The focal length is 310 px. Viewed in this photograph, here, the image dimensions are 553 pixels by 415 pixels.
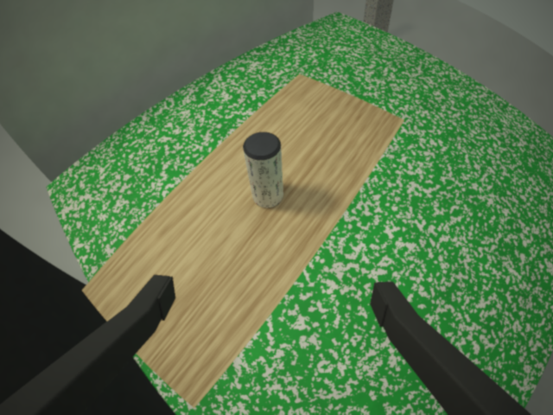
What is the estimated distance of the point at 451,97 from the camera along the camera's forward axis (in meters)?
0.66

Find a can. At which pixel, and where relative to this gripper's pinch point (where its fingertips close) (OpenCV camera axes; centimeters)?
[264, 168], offset (-1.5, -9.0, 29.6)

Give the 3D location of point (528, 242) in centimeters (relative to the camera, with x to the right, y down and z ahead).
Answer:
(48.9, 6.8, 45.7)

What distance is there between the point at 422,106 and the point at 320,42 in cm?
35.2

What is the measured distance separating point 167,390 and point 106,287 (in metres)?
0.20

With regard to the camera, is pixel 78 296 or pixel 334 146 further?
pixel 78 296

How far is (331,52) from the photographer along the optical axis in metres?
0.76

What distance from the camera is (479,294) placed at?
0.42m

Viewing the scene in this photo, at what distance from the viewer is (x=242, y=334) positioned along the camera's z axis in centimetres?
41.5

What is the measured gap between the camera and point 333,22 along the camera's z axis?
86.6cm

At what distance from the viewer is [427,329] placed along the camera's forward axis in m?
0.09

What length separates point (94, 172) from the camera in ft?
1.91

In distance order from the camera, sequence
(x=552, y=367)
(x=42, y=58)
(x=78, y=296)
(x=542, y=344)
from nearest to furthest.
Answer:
(x=542, y=344) < (x=42, y=58) < (x=78, y=296) < (x=552, y=367)

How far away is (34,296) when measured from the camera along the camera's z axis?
20.23 inches

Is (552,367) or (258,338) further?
(552,367)

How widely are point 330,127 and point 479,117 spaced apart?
399 mm

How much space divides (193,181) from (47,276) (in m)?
0.51

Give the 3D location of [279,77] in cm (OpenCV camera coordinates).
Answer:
(0.8, -31.7, 70.6)
